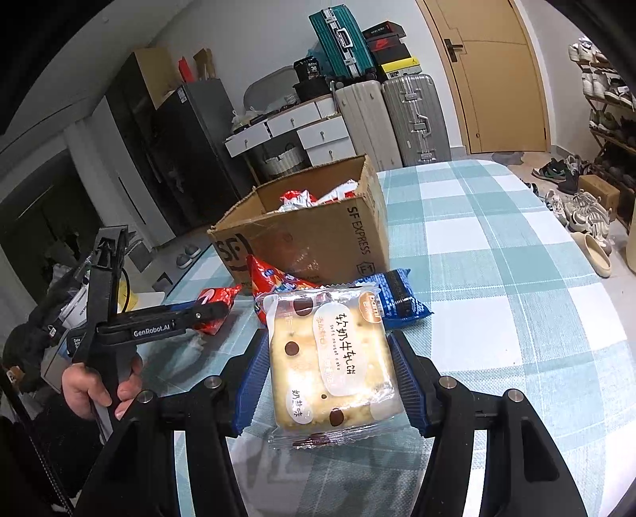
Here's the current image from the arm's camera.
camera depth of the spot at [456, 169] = 47 cm
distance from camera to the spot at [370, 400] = 10 cm
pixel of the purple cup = purple cup not found
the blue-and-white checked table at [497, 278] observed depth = 22 cm
